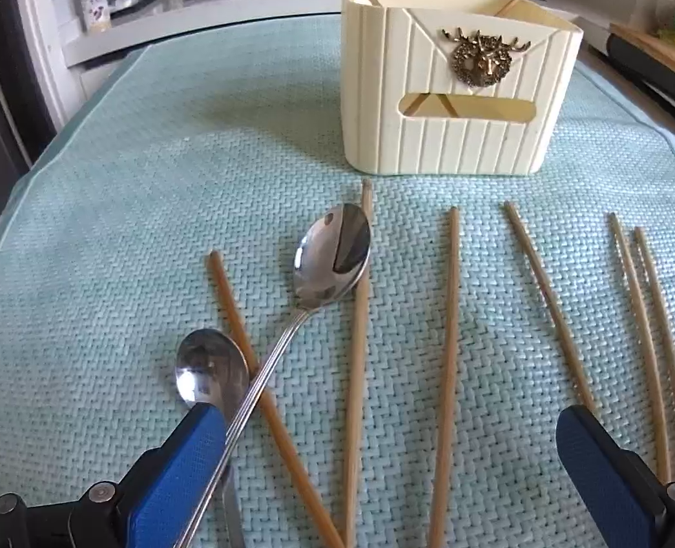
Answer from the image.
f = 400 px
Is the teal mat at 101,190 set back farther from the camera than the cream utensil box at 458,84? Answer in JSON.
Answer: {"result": true}
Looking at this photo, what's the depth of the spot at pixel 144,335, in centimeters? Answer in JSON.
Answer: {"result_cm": 20.7}
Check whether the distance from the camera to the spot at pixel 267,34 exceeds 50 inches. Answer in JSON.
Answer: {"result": false}
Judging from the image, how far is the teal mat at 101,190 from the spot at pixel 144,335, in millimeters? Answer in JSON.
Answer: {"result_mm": 174}
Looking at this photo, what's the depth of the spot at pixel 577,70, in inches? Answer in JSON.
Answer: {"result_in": 19.1}
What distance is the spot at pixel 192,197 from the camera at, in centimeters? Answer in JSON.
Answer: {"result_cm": 28.3}
